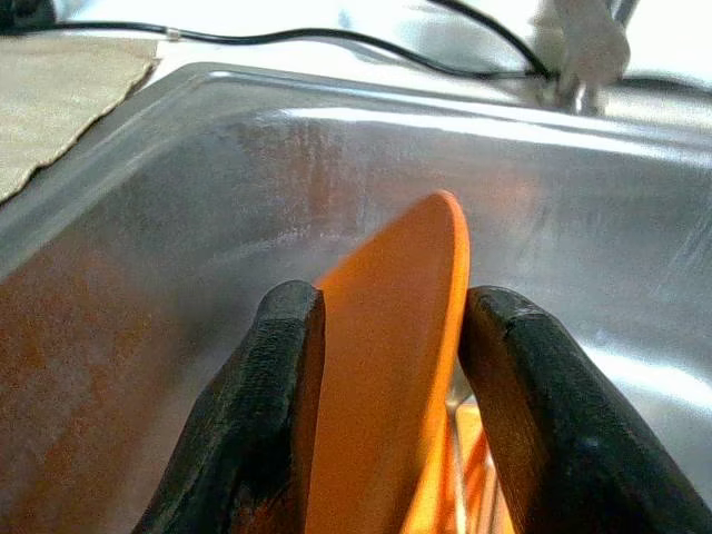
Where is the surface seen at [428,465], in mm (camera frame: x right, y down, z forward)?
(12, 34, 72)

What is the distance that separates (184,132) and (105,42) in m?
0.136

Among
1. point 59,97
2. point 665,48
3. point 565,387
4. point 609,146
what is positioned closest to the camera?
point 565,387

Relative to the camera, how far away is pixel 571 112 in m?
0.292

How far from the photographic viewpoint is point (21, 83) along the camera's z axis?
23.8 cm

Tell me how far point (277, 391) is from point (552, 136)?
27.0 cm

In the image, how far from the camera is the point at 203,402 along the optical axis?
62mm

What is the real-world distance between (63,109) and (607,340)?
40.1 cm

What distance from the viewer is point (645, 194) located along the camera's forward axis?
28.4cm

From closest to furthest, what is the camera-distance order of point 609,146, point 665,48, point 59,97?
point 59,97
point 609,146
point 665,48

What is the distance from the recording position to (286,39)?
344 mm

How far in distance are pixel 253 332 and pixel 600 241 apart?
30.0 cm

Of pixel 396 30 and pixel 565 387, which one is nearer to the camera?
pixel 565 387

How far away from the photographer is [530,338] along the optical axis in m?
0.071

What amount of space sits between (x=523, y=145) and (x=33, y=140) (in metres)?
0.260

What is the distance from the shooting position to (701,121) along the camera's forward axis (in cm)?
31.5

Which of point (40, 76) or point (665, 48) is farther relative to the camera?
point (665, 48)

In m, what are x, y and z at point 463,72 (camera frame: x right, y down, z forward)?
(0.080, -0.140, 0.332)

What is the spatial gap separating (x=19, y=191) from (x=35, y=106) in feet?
0.236

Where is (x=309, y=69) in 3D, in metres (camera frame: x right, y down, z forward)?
(-0.034, -0.137, 0.320)

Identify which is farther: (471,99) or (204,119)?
(471,99)

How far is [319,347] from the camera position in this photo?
0.081m

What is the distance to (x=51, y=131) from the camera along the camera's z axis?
0.666 ft
